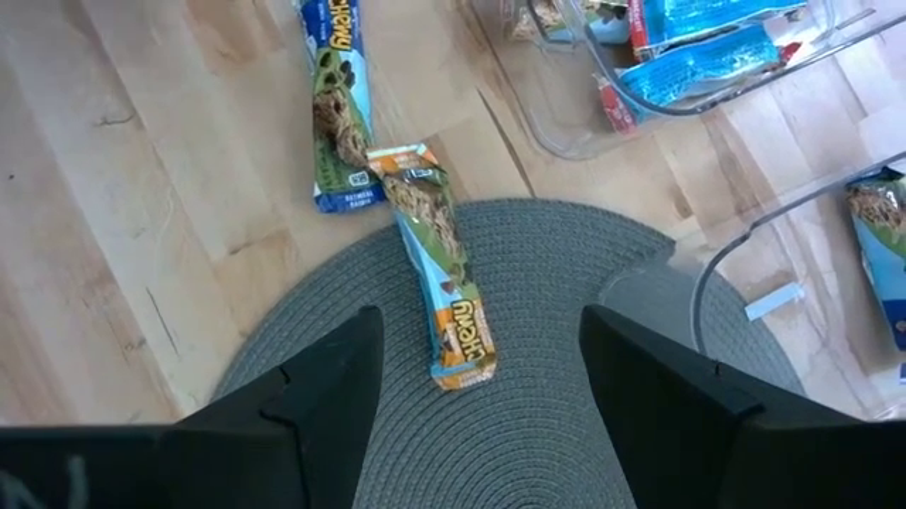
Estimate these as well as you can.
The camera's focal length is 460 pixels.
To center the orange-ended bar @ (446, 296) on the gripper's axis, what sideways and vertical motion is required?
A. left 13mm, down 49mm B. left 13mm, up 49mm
A
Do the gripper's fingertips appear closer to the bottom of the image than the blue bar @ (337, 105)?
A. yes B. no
A
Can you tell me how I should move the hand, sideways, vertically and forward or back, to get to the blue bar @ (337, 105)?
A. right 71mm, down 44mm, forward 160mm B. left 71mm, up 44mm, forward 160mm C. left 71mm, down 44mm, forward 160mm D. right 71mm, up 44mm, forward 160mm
B
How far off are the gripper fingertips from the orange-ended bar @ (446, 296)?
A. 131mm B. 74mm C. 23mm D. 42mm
A
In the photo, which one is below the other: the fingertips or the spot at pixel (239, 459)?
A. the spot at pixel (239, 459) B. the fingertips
A
